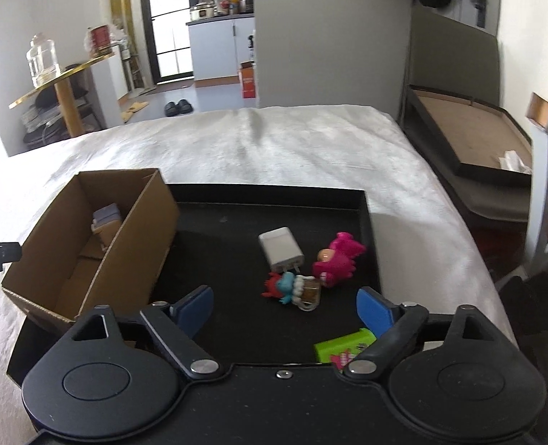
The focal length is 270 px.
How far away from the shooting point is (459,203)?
0.388 metres

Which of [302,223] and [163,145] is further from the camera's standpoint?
[163,145]

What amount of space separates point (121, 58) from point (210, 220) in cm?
303.5

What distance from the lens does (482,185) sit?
0.401 meters

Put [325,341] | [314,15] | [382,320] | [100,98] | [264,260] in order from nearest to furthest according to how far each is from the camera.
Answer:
[382,320]
[325,341]
[264,260]
[314,15]
[100,98]

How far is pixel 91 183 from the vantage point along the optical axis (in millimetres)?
292

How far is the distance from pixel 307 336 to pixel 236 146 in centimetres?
39.6

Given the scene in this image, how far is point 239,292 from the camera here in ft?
0.884

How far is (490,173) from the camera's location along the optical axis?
1.292 ft

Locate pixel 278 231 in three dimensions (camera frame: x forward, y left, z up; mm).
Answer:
(299, -5, -10)

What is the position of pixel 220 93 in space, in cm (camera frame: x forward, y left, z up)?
(217.5, 48.5, 115.1)

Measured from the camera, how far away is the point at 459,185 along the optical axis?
406mm

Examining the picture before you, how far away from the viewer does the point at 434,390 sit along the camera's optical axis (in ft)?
0.140

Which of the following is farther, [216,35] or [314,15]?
[216,35]

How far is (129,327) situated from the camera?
0.258 feet

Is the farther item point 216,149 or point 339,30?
point 339,30

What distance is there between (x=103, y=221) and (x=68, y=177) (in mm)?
385

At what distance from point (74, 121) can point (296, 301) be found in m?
1.205

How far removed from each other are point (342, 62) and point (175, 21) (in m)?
2.250

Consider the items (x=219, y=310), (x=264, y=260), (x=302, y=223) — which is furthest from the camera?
(x=302, y=223)

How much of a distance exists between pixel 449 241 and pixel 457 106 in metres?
0.534

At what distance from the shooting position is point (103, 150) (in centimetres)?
58.6

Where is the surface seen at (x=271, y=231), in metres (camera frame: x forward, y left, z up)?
(0.300, 0.003, -0.010)
